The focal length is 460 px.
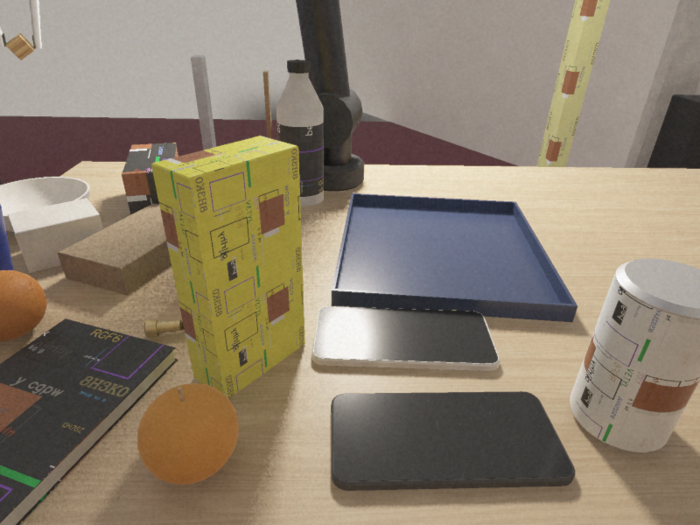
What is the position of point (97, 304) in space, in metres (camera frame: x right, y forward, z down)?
(-0.250, 0.457, 0.041)

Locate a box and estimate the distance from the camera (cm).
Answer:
[120, 254], 47.8 cm

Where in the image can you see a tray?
[446,259]

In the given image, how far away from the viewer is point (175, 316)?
0.443 metres

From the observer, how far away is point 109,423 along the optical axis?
12.89 inches

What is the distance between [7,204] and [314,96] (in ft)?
1.429

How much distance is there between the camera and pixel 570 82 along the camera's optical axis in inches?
56.42

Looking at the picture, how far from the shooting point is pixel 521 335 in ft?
1.409

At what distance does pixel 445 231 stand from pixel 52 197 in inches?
21.57

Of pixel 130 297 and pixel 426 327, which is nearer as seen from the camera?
pixel 426 327

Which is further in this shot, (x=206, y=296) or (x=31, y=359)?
(x=31, y=359)

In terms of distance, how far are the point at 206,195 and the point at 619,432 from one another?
1.023 feet

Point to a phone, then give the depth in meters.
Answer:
(444, 442), 0.315 meters

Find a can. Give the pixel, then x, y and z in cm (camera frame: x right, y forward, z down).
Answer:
(641, 356), at (17.9, 28.3, 5.8)

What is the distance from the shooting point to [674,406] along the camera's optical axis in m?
0.294

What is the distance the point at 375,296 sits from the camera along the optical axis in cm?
45.2

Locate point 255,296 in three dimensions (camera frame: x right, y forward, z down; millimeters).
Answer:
(-70, 338, 25)

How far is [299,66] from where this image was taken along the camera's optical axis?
59.8cm

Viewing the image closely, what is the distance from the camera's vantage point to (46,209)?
52.9 centimetres

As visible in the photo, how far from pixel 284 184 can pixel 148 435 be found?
18.0 centimetres

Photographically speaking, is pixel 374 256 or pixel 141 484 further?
pixel 374 256
